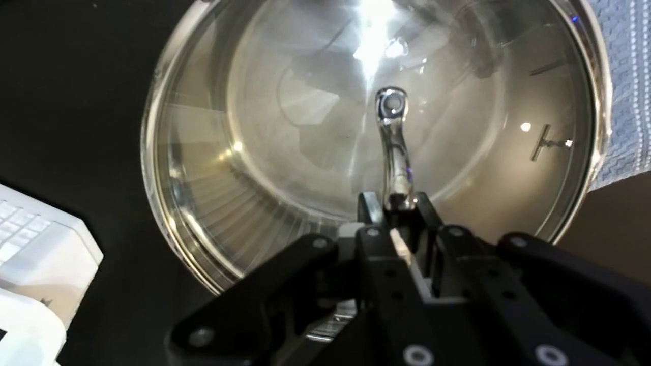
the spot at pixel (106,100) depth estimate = 311 millimeters
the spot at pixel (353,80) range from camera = 302 millimeters
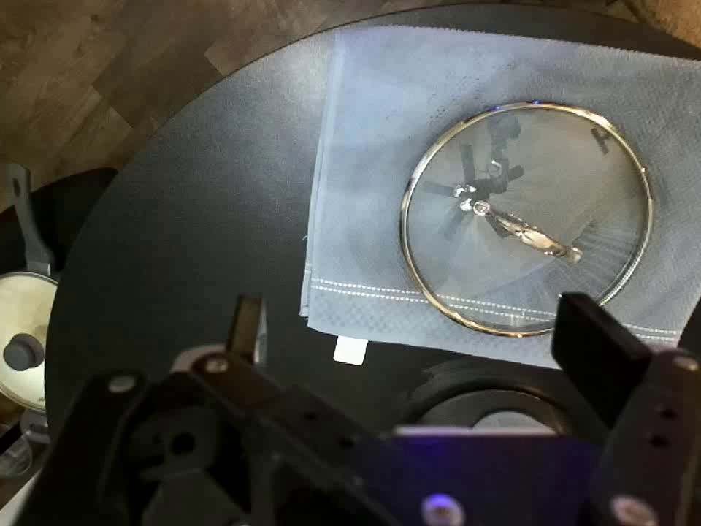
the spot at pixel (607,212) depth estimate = 566 millimeters
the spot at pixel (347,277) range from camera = 612 millimeters
